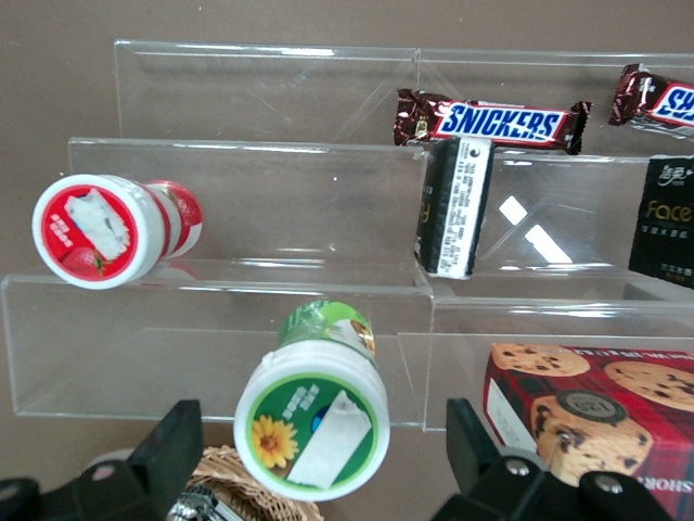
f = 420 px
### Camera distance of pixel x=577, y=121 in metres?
roughly 0.31 m

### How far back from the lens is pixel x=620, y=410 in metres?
roughly 0.16 m

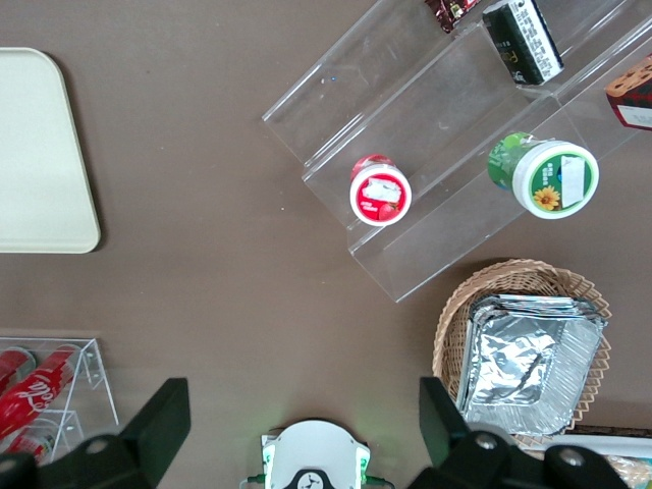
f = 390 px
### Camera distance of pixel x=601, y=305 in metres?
roughly 0.51 m

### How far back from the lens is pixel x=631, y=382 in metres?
roughly 0.62 m

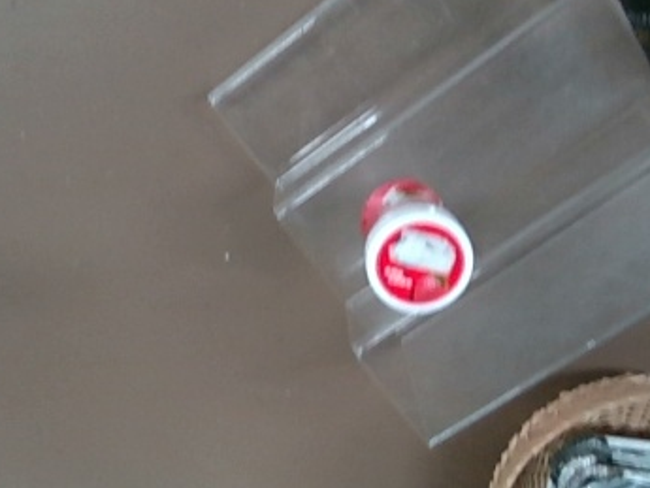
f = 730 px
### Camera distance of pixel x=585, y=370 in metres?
roughly 0.58 m

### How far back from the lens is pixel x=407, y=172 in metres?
roughly 0.47 m

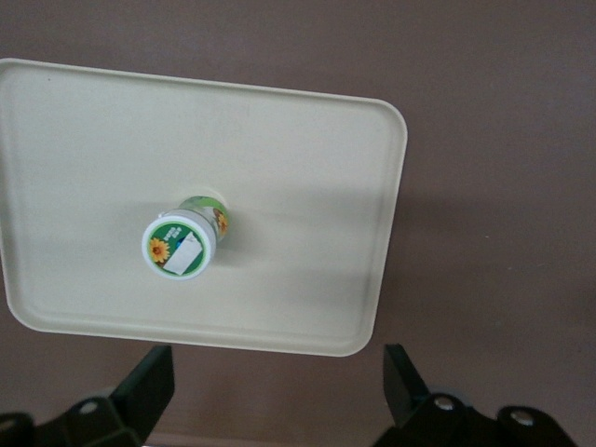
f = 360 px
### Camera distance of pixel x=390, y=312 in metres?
roughly 0.39 m

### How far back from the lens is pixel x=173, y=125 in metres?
roughly 0.33 m

